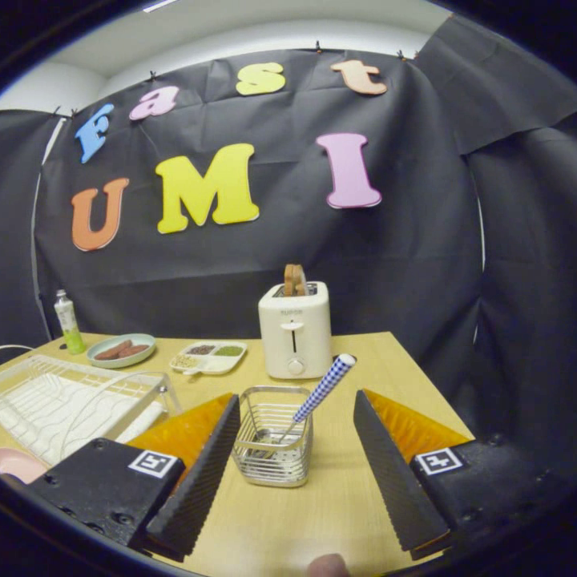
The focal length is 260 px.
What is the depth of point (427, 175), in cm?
66.1
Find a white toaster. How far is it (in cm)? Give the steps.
Location: (292, 315)
Endpoints: (261, 334), (330, 328)
Apparent size = √((330 − 261)² + (334 − 328)²) = 69 px
Actual size ≈ 11.8 cm
Depth = focal length × actual size / apparent size = 260 × 11.8 / 69 = 44.5 cm
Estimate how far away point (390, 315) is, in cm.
75.5
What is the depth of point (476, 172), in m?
0.583
